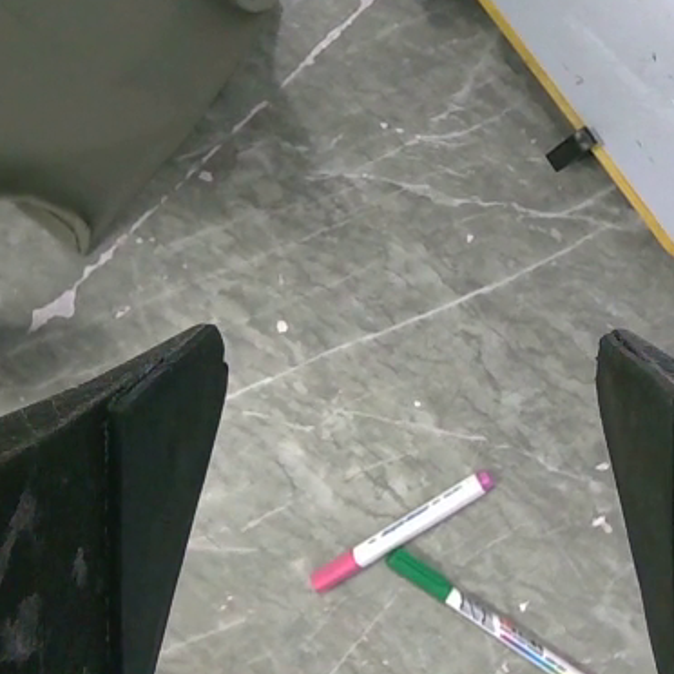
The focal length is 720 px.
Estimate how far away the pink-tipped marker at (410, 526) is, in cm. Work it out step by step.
True size ≈ 12.4 cm
Edges: (312, 586), (492, 477)
Size in pixels = √((492 - 312)² + (586 - 477)²) = 210 px
Depth = focal length · true size / size in pixels = 720 · 12.4 / 210 = 42.5 cm
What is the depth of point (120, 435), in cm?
9.4
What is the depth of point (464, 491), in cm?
42.2
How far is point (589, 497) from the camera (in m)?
0.43
